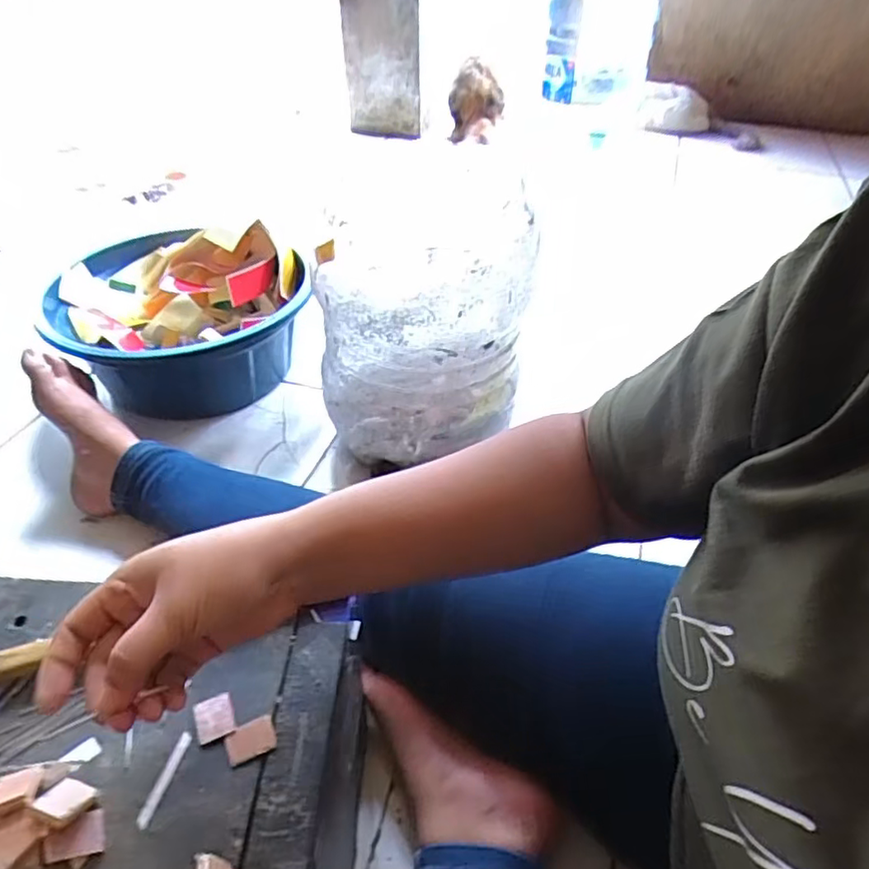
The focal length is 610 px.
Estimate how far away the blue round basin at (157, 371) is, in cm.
88.8
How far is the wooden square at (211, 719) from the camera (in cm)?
33.9
